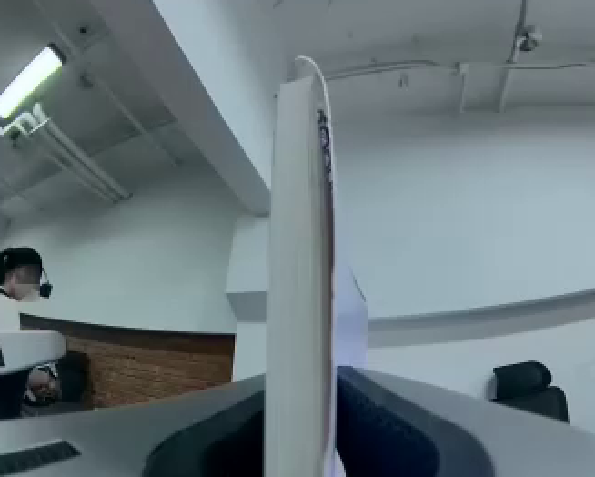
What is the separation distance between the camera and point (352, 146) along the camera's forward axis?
208.1cm

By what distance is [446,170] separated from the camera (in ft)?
5.598

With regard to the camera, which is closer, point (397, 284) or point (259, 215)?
point (397, 284)

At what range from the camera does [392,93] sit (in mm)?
1929

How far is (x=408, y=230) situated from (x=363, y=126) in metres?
1.060

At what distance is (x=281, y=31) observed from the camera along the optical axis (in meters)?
1.791

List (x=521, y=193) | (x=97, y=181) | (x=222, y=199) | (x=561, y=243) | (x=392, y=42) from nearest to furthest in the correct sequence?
(x=561, y=243), (x=521, y=193), (x=392, y=42), (x=222, y=199), (x=97, y=181)

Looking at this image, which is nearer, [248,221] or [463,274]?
[463,274]

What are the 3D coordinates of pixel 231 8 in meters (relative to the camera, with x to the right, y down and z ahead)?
(-0.380, -1.229, 1.210)

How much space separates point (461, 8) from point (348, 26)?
0.841 meters

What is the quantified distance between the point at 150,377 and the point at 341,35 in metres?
2.975

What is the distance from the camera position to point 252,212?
1818 millimetres

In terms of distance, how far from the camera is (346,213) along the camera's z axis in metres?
1.799

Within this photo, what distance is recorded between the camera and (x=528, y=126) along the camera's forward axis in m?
1.640

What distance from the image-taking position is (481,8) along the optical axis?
1.346m

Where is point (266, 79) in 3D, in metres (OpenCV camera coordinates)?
(-0.220, -1.046, 1.663)

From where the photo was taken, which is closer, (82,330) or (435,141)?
(435,141)

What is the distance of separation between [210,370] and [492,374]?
1.760m

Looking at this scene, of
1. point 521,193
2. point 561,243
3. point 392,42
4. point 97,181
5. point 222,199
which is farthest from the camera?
point 97,181

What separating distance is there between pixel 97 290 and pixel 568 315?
144.84 inches

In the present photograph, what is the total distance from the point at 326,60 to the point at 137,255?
2.323 meters

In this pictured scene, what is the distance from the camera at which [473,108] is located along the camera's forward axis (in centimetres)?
188.1

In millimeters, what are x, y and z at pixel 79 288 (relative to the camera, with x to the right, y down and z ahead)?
(-2245, 514, 2450)
